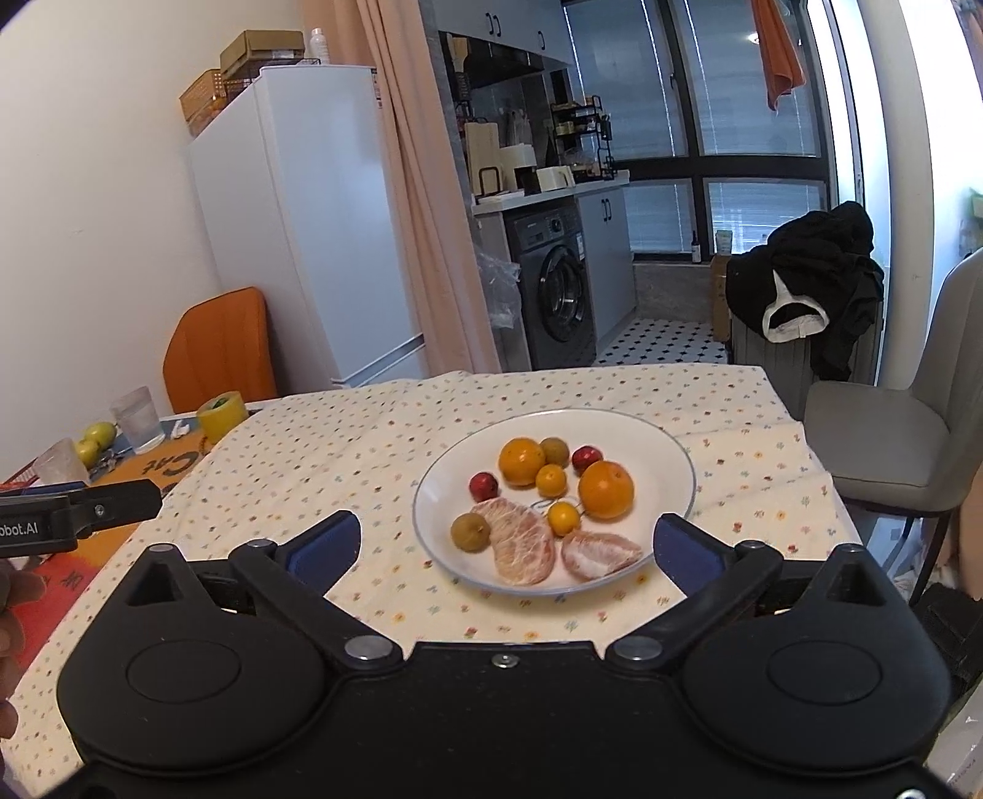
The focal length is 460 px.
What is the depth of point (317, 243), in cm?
102.8
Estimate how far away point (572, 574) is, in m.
0.27
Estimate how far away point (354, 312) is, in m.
1.16
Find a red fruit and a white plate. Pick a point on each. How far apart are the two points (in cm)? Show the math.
Red fruit: pixel (483, 487), depth ≈ 36.6 cm
White plate: pixel (660, 467), depth ≈ 34.1 cm
Offset in the image plane ≈ 14.0 cm
Depth offset = 36.6 − 34.1 = 2.5 cm
Total distance = √(offset in the image plane² + depth offset²) = √(14.0² + 2.5²) = 14.2 cm
